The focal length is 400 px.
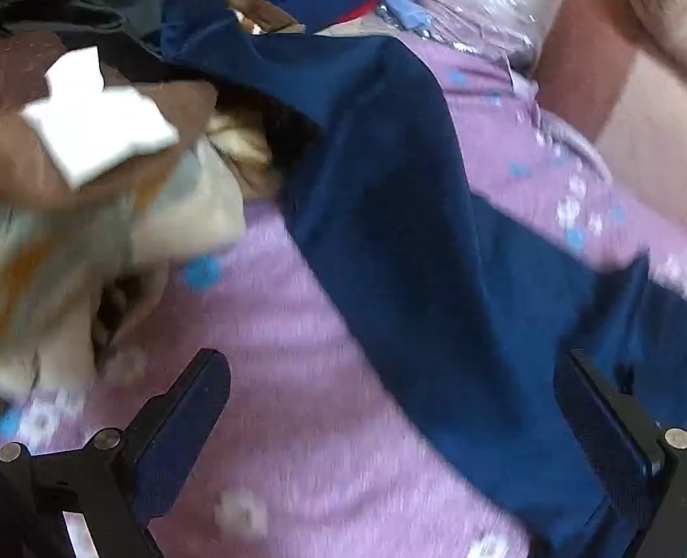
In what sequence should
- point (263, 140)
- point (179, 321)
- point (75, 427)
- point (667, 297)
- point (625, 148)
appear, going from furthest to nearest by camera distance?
1. point (625, 148)
2. point (667, 297)
3. point (263, 140)
4. point (179, 321)
5. point (75, 427)

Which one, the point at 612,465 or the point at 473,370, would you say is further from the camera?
the point at 473,370

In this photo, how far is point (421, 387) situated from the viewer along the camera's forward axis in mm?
200

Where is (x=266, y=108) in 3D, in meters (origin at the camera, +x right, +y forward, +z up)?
(-0.051, 0.234, 0.106)

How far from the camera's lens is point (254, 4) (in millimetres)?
278

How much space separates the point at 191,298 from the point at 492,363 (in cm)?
16.1

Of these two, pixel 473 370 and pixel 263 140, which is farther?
pixel 263 140

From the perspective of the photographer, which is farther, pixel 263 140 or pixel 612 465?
pixel 263 140

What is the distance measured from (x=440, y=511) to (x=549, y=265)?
19.7 cm

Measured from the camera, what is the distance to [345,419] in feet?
0.630

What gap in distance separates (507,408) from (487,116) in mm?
286

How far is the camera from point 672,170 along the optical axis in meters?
0.369

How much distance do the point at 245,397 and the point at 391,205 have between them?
13.2 centimetres

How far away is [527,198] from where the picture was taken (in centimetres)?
32.0

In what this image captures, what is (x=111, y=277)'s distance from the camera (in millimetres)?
157

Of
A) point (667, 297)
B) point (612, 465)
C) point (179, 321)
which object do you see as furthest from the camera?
point (667, 297)

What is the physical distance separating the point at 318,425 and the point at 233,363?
0.052 metres

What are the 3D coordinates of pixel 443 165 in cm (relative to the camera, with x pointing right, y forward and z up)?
(6.0, 23.0, 6.8)

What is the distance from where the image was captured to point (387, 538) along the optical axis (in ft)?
0.532

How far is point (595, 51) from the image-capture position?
13.75 inches

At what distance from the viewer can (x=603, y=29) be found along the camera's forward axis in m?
0.339

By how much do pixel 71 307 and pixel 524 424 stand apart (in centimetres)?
21.4

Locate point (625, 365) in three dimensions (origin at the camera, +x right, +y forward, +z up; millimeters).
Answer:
(195, 227, -67)
